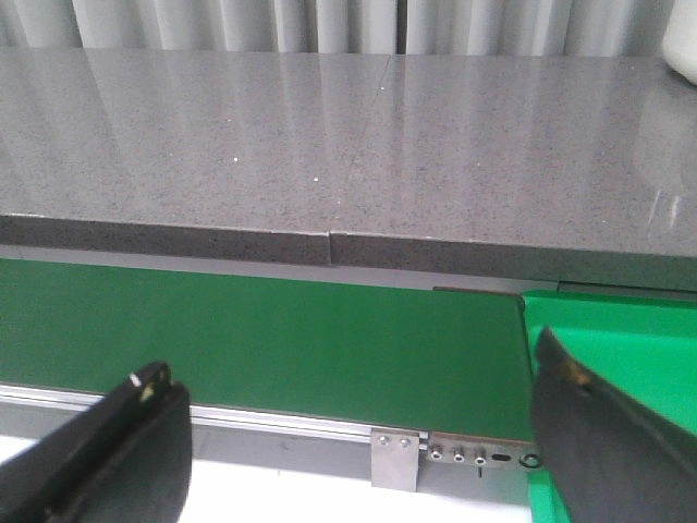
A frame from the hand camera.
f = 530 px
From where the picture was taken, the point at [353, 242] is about 525mm away.
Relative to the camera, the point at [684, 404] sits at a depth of 459mm.
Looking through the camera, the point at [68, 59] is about 1045mm away.
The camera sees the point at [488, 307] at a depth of 463mm.
